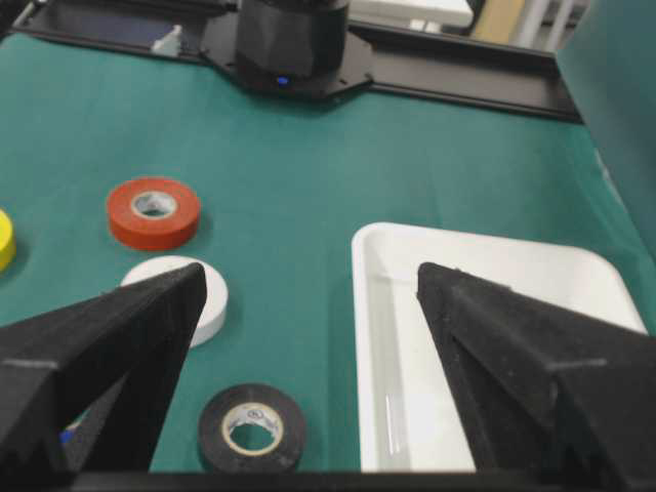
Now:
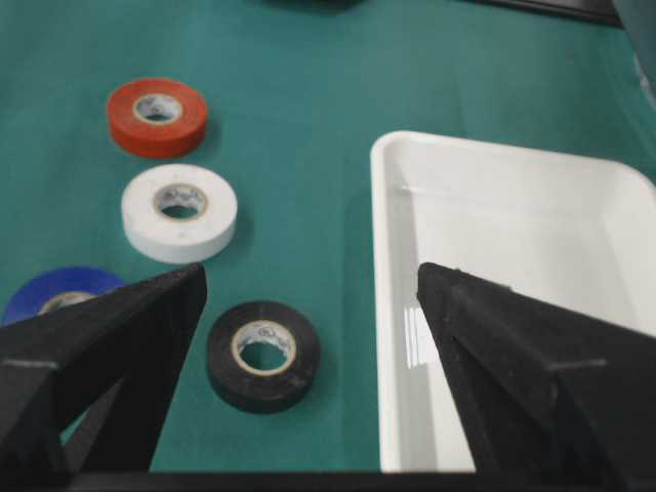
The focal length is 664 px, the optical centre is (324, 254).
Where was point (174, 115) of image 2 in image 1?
[169, 210]
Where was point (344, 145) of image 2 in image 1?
[328, 236]
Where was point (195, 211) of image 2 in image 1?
hidden
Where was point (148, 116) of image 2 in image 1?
[145, 211]
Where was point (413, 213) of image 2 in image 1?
[393, 299]
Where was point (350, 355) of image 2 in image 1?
[335, 435]
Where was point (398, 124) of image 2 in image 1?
[377, 217]
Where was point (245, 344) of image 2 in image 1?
[235, 426]
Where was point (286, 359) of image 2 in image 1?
[273, 439]
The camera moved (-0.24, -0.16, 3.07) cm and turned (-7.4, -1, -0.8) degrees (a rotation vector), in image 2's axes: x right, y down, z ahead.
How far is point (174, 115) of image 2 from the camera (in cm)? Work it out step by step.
In image 1: (169, 210)
Lens distortion: small
Corrected for the turn = (169, 210) rotated by (7.4, 1, 0.8) degrees = (180, 121)
Parallax in x = 180 - 174 = 6 px, too small to triangulate
Depth by eye ≈ 50.7 cm
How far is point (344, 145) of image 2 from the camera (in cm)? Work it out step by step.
In image 1: (328, 236)
Lens distortion: small
Corrected for the turn = (328, 236) rotated by (7.4, 1, 0.8) degrees = (341, 150)
Parallax in y = 150 - 145 = 5 px, too small to triangulate
Depth by eye ≈ 53.7 cm
